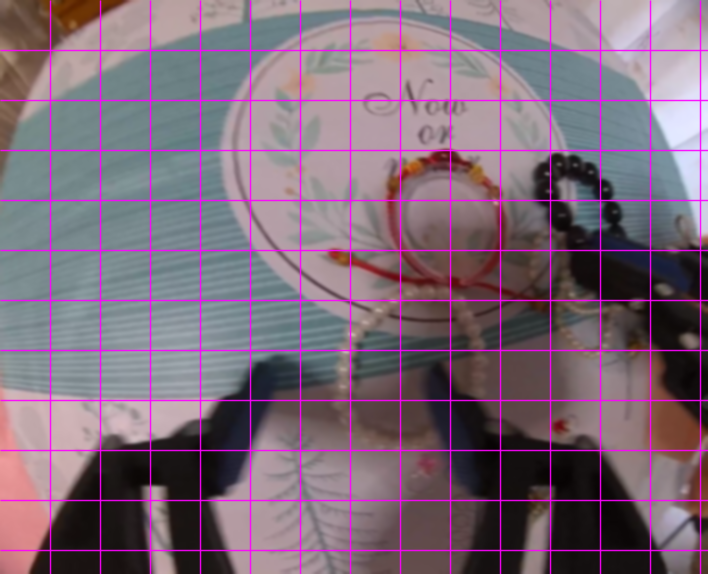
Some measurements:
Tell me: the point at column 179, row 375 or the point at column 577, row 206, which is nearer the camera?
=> the point at column 179, row 375
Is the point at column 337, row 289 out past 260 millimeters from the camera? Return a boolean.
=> false
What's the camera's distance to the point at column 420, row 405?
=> 111 millimeters
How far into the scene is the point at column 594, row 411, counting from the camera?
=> 115 millimeters
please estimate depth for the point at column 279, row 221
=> 113 millimeters
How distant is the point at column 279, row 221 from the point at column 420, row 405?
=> 89 millimeters
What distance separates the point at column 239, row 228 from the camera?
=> 112 millimeters
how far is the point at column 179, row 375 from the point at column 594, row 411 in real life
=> 196 millimeters
